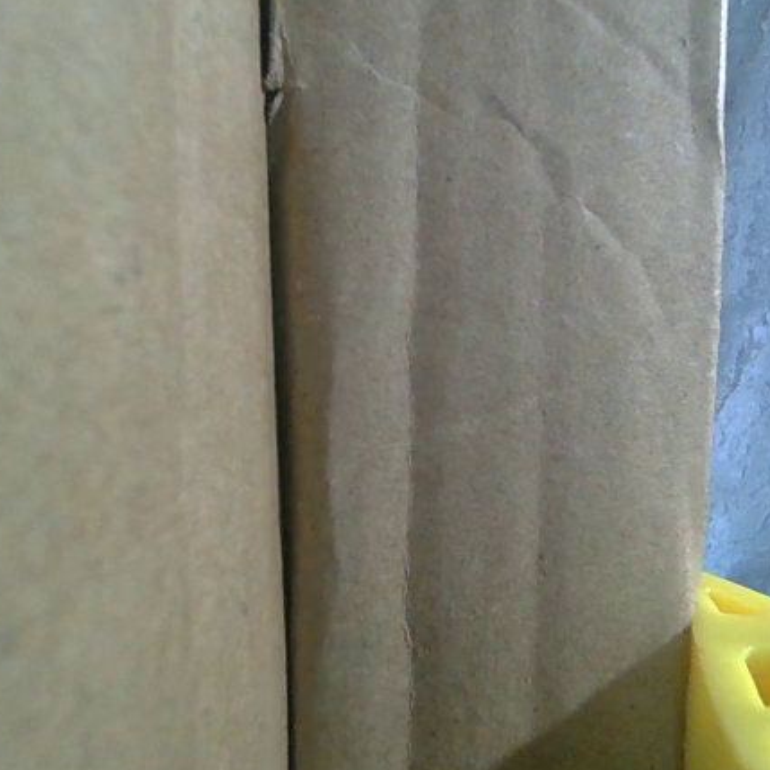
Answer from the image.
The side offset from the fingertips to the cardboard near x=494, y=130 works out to 0.1cm right.
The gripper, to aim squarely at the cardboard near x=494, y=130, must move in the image up.
